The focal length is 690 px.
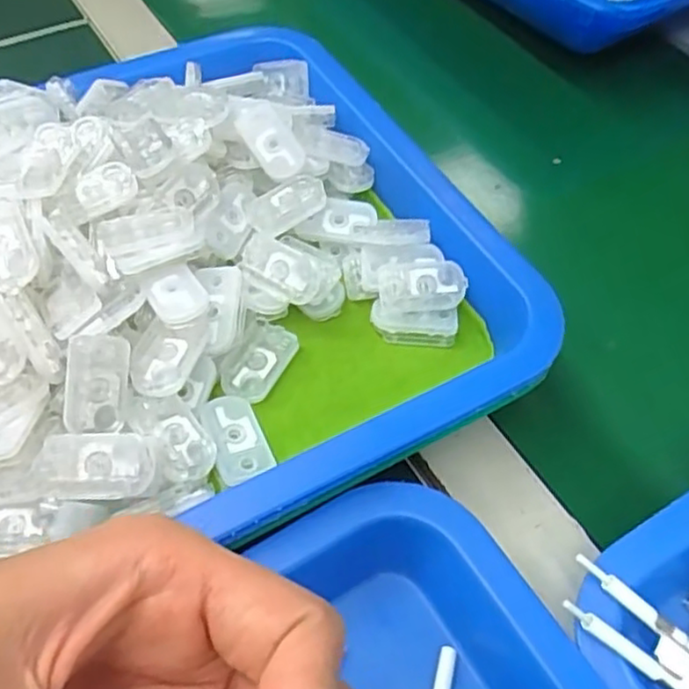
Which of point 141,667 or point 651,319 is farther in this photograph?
point 651,319

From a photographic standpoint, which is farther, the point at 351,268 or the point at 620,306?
the point at 620,306

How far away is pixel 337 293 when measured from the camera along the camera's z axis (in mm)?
305

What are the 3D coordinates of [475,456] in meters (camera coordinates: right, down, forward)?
(0.054, 0.046, 0.286)

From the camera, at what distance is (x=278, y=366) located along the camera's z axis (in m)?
0.28

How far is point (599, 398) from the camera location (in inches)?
32.36

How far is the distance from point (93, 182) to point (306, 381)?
122 mm

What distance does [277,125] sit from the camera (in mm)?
324

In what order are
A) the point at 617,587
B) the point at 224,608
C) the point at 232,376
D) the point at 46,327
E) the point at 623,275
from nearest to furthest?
the point at 224,608 < the point at 617,587 < the point at 46,327 < the point at 232,376 < the point at 623,275

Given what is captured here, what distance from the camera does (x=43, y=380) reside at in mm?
249

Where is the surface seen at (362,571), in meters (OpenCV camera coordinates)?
(0.007, 0.083, 0.253)

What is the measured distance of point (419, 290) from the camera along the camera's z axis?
0.30 meters

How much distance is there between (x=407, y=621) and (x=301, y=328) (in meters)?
0.13

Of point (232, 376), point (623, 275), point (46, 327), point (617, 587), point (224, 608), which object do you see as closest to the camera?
point (224, 608)

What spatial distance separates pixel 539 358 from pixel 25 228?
20.3 centimetres

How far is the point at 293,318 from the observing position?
0.997 feet

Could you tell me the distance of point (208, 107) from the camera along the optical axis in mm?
315

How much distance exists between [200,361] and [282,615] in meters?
0.15

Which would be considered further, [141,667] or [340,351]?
[340,351]

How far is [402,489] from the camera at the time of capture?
250 mm

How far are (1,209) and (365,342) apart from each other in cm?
15.4

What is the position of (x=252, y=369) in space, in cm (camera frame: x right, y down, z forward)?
(-3.8, 1.0, 28.5)

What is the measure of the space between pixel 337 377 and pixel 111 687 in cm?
16.8
